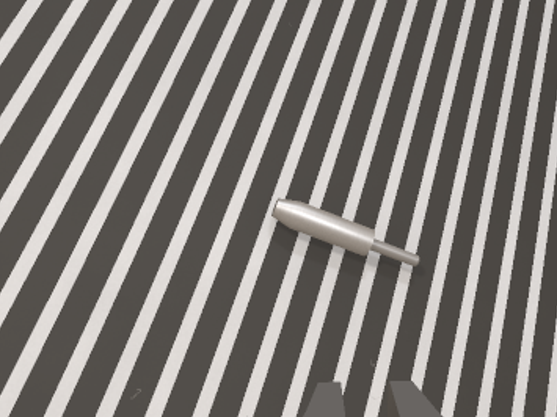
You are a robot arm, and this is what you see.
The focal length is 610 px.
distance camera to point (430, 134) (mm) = 227
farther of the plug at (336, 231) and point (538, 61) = point (538, 61)
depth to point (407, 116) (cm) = 22.7
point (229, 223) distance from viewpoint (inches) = 7.7
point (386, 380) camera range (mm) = 187
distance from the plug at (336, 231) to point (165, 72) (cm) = 7.9
